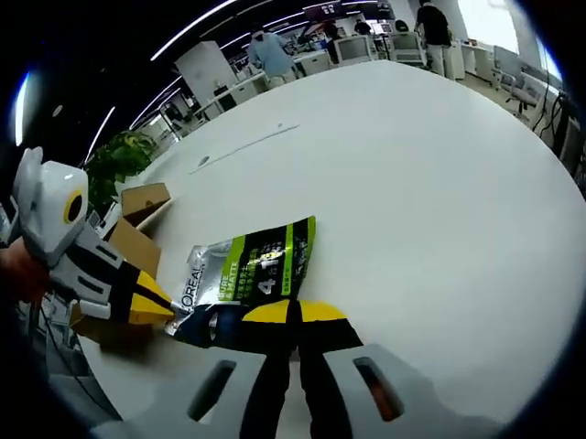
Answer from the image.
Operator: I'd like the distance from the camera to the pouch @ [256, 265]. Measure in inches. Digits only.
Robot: 6.4
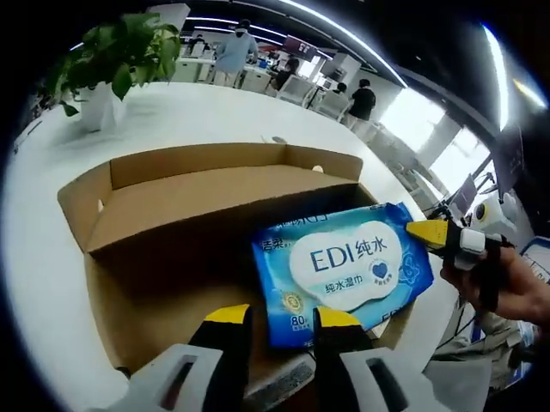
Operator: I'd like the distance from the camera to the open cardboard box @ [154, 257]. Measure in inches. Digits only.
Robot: 4.0
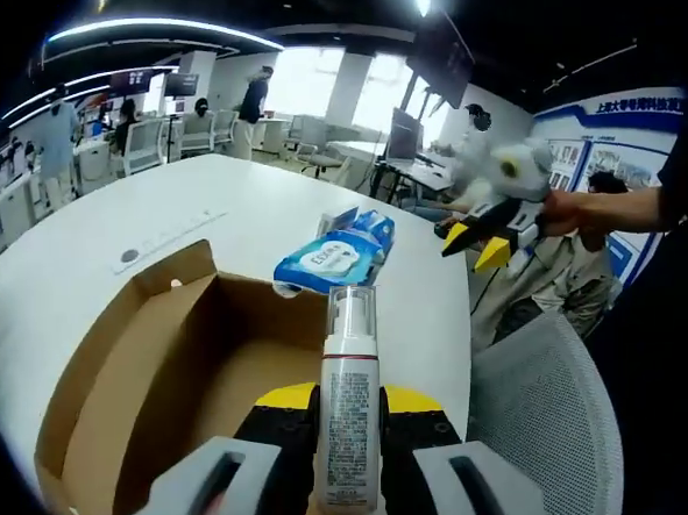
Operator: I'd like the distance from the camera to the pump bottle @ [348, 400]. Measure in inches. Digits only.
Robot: 3.6
